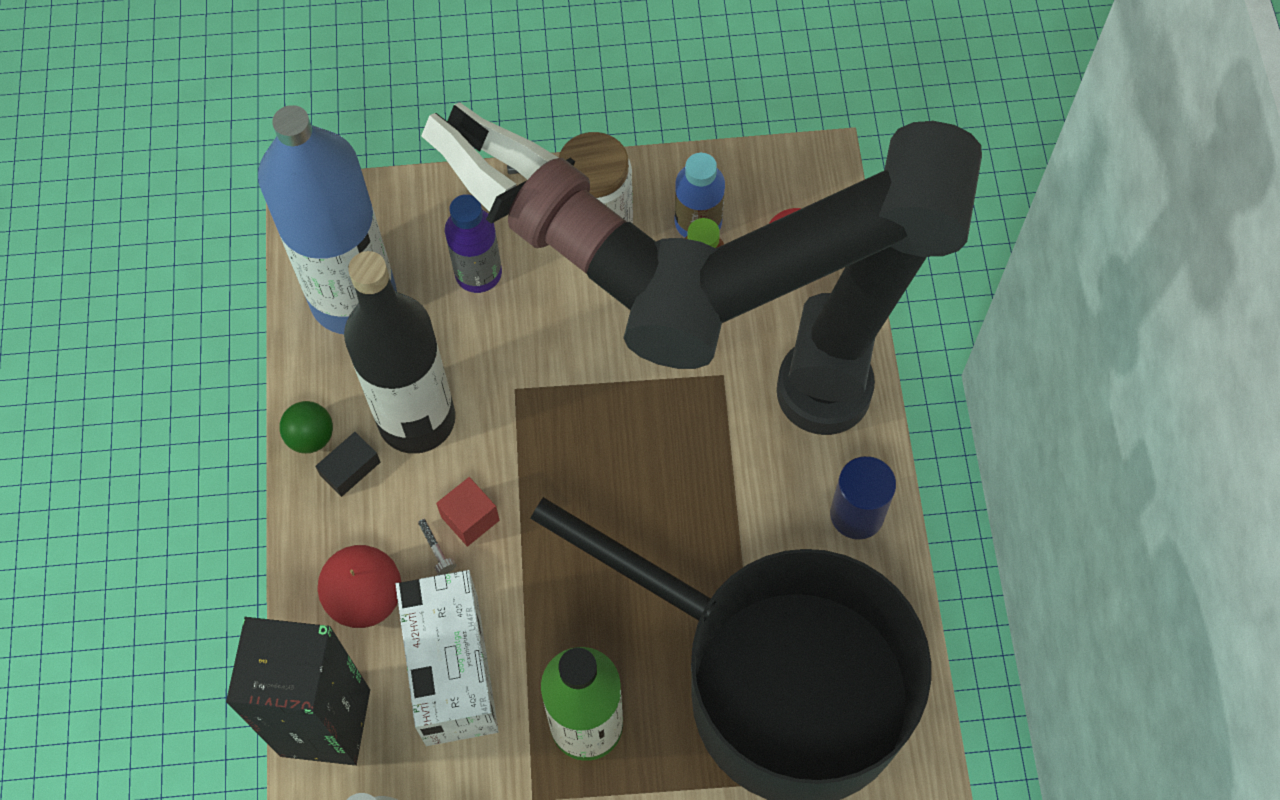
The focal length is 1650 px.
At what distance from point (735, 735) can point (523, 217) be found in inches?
20.12

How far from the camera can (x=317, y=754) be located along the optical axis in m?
1.429

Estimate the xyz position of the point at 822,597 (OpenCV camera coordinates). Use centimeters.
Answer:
(16.7, 18.1, 151.1)

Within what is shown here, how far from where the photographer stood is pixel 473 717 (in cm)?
140.2

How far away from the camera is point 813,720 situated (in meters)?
1.466

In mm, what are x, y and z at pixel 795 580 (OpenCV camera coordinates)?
(139, 162, 1479)

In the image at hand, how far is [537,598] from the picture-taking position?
151.8cm

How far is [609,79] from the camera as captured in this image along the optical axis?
257.9 cm

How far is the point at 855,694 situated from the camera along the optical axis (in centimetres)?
147.5

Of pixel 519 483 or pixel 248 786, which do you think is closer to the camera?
pixel 519 483

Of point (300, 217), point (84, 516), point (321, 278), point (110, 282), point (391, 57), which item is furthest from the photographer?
point (391, 57)

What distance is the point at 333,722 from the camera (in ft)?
4.413

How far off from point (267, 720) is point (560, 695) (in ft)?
0.774

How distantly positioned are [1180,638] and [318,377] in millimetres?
862

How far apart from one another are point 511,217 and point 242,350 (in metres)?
1.223

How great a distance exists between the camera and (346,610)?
1.456 meters

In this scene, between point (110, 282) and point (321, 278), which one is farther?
point (110, 282)
